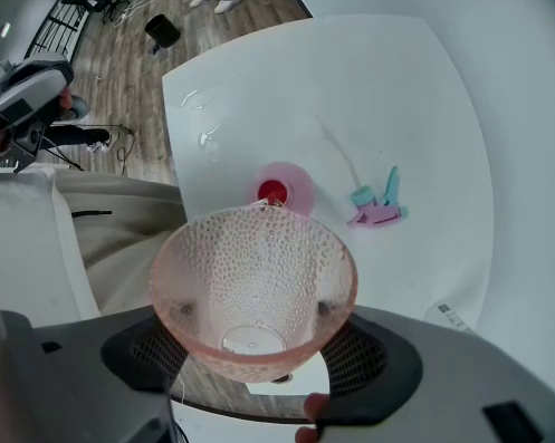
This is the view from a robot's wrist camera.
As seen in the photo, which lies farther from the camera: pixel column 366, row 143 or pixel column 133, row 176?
Pixel column 133, row 176.

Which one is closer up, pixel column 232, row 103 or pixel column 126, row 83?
Pixel column 232, row 103.

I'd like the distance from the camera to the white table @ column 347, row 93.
0.226 metres.

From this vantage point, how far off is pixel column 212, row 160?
0.263 metres.

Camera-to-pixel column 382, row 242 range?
0.253 metres.

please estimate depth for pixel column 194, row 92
0.247 metres.

